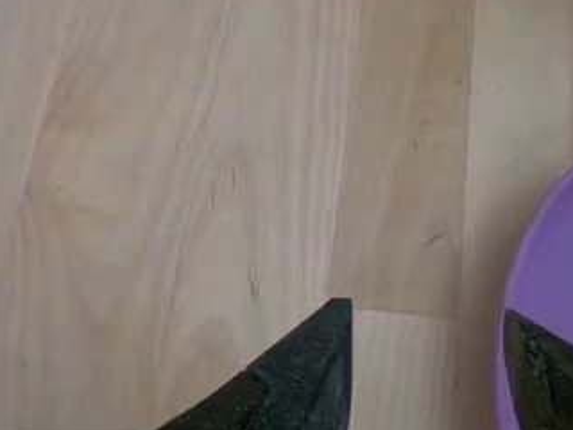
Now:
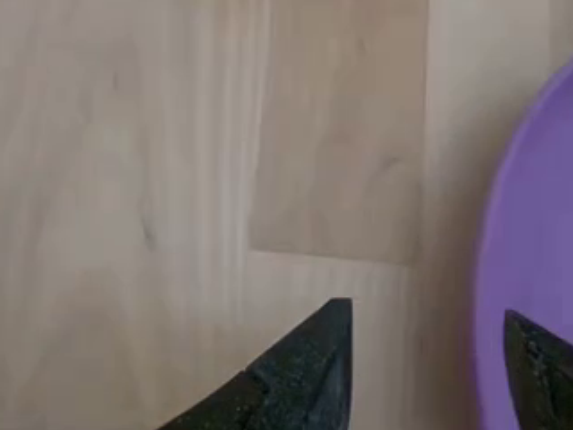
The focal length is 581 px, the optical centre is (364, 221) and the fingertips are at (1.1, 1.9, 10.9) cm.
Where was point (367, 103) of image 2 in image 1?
[419, 188]
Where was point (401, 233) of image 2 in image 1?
[443, 294]
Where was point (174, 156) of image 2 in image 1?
[273, 231]
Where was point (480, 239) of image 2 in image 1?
[505, 295]
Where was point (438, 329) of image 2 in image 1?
[470, 372]
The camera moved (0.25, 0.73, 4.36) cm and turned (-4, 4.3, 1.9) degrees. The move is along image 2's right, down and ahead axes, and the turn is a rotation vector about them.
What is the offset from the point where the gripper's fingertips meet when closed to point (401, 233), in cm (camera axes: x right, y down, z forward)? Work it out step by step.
Match in image 1: (443, 294)
Lens distortion: small
Without the rotation = (443, 294) rotated by (4, -4.3, -1.9) degrees = (400, 251)
Disparity in y = 251 - 233 = 18 px
Pixels from centre = 251 - 221 = 30 px
Depth = (focal length · move down - pixels from centre · move ahead) / disparity = (581 · 0.73 - 30 · 4.36) / 18 = (424.13 - 130.8) / 18 = 293.33 / 18 = 16.3 cm
Right of the camera = (x - centre x) · depth / focal length = (401 - 364) · 16.3 / 581 = 1.0 cm
Down from the camera = (y - centre y) · depth / focal length = (233 - 221) · 16.3 / 581 = 0.3 cm
From the fingertips = (right, down, depth) - fingertips = (1.0, 0.3, 16.3) - (1.1, 1.9, 10.9) = (-0.1, -1.6, 5.4) cm
Between the fingers? no
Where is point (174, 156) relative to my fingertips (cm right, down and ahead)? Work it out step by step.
Match in image 1: (273, 231)
Lens distortion: small
Without the rotation = (273, 231) rotated by (4, -4.3, -1.9) degrees = (227, 194)
Disparity in x = 227 - 174 = 53 px
Pixels from centre = 227 - 364 = -137 px
Depth = (focal length · move right - pixels from centre · move ahead) / disparity = (581 · 0.25 - (-137) · 4.36) / 53 = (145.25 - (-597.32)) / 53 = 742.57 / 53 = 14.0 cm
Right of the camera = (x - centre x) · depth / focal length = (174 - 364) · 14.0 / 581 = -4.6 cm
Down from the camera = (y - centre y) · depth / focal length = (156 - 221) · 14.0 / 581 = -1.6 cm
From the fingertips = (right, down, depth) - fingertips = (-4.6, -1.6, 14.0) - (1.1, 1.9, 10.9) = (-5.7, -3.5, 3.1) cm
Between the fingers? no
